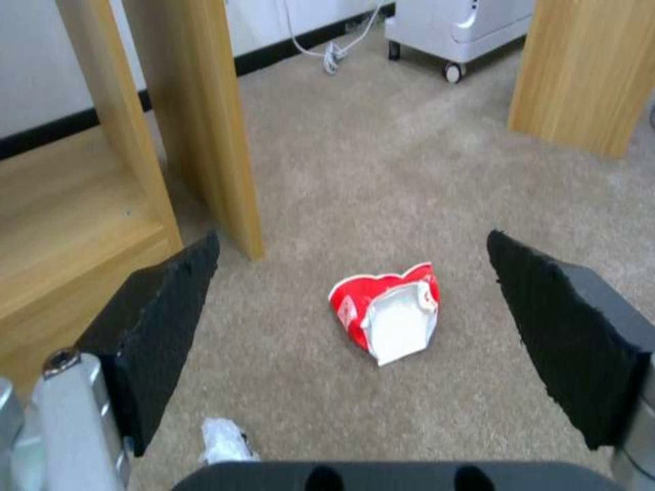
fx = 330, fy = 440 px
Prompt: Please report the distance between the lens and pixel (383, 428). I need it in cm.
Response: 39.9 cm

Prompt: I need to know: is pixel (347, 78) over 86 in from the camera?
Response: Nope

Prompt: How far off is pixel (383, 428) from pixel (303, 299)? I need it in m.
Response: 0.199 m

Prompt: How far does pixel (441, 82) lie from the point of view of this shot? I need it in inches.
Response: 41.4 in

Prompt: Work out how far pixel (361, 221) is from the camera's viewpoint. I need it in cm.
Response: 64.0 cm

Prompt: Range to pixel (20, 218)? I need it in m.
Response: 0.513 m

